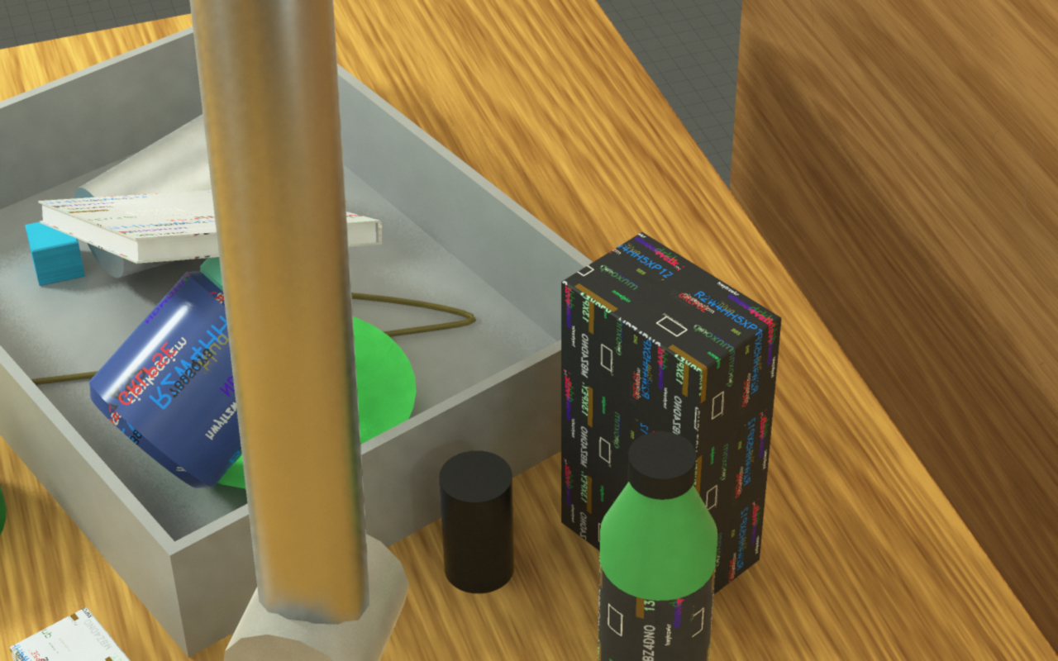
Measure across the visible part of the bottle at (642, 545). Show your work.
Physical span ≈ 5.2 cm
Edge pixels: (600, 545), (716, 547)
Apparent span = √((716 − 600)² + (547 − 545)²) = 116 px
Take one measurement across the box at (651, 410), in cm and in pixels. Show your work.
Physical span ≈ 10.7 cm
Edge pixels: (561, 402), (771, 421)
Apparent span = √((771 − 561)² + (421 − 402)²) = 211 px
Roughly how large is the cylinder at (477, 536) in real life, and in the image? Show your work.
Physical span ≈ 7.7 cm
Edge pixels: (474, 450), (479, 593)
Apparent span = √((479 − 474)² + (593 − 450)²) = 143 px
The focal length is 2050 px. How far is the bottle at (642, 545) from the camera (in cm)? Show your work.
Distance from the camera = focal length × physical span / apparent span = 2050 × 5.2 / 116 = 91.9 cm
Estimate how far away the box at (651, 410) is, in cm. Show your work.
Distance from the camera = focal length × physical span / apparent span = 2050 × 10.7 / 211 = 104.0 cm
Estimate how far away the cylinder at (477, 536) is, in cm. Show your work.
Distance from the camera = focal length × physical span / apparent span = 2050 × 7.7 / 143 = 110.4 cm
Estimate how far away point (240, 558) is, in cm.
102.0
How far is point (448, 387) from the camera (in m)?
1.180
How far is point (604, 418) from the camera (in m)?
1.020
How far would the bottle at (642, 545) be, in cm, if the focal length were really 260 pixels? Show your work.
Distance from the camera = focal length × physical span / apparent span = 260 × 5.2 / 116 = 11.7 cm
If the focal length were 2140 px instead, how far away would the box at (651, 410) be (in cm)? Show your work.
Distance from the camera = focal length × physical span / apparent span = 2140 × 10.7 / 211 = 108.5 cm
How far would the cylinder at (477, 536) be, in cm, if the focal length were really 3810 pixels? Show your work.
Distance from the camera = focal length × physical span / apparent span = 3810 × 7.7 / 143 = 205.2 cm
